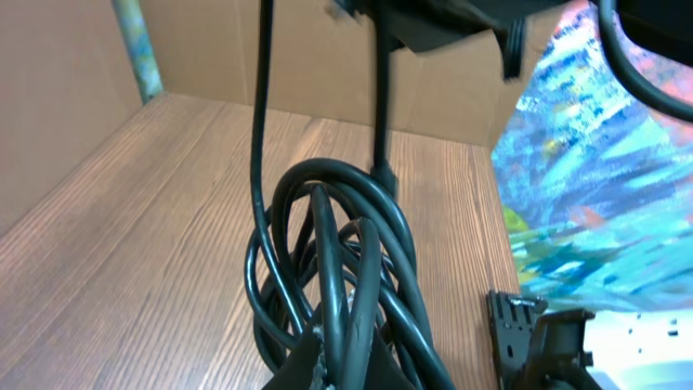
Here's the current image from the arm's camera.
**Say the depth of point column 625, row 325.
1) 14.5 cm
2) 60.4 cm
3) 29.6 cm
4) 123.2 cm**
3

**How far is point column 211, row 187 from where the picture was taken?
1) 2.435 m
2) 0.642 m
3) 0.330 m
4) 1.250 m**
2

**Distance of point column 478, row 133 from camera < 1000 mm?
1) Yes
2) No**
1

